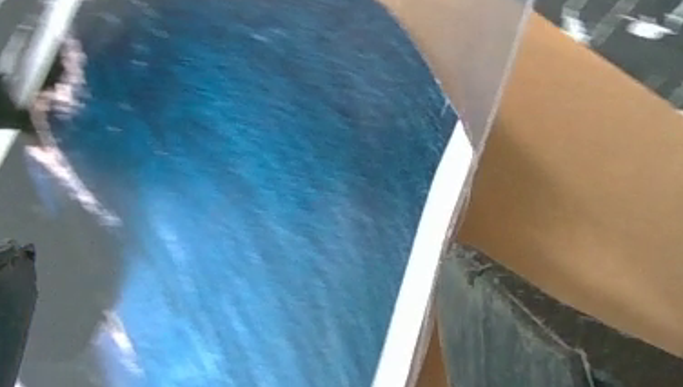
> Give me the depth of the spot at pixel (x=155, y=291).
29.8 cm
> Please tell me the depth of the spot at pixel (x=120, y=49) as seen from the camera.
33.4 cm
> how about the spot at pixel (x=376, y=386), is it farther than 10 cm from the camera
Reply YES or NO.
YES
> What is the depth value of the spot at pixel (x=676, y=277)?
19.9 cm
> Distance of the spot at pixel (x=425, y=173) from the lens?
23.7 cm
